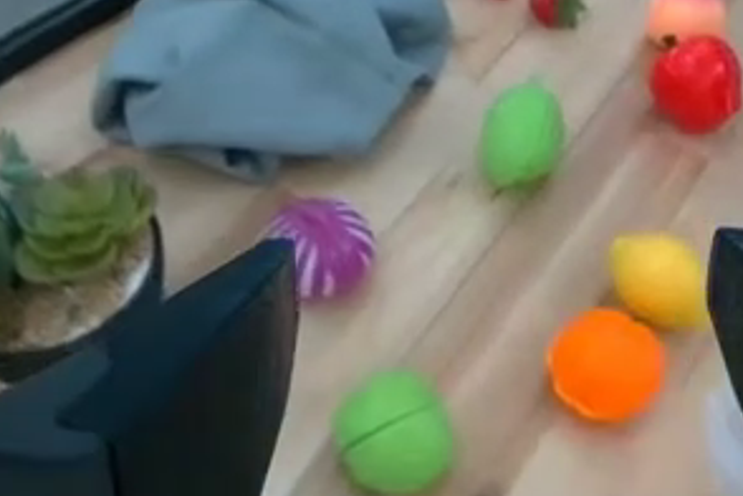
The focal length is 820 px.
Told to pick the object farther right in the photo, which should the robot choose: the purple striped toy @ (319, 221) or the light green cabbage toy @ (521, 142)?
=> The light green cabbage toy.
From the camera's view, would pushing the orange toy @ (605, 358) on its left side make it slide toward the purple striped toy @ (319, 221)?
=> No.
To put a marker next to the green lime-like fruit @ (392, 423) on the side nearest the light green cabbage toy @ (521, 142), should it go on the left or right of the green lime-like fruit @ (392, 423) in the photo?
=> Right.
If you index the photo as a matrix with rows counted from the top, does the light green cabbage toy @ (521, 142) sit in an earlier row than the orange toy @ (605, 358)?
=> Yes.
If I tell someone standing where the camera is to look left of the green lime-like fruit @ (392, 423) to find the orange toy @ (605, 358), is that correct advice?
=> No.
